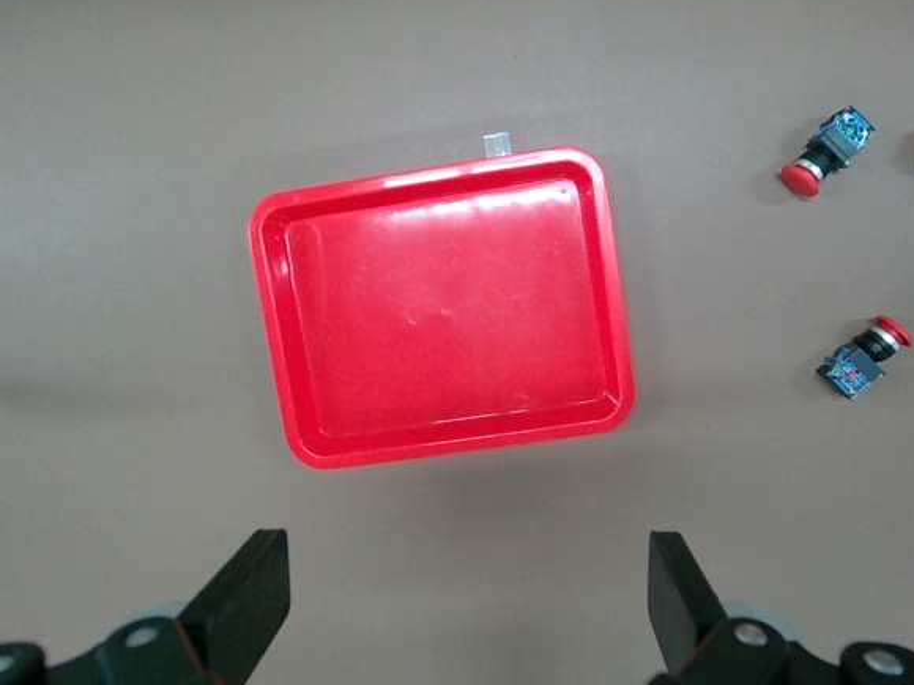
> Let me know whether the red tray at (x=443, y=303) exceeds 24 inches in width. (yes/no)
no
> Range to the red tray at (x=443, y=303), in inches? Answer in a sentence.
The distance from the camera to the red tray at (x=443, y=303) is 23.3 inches.
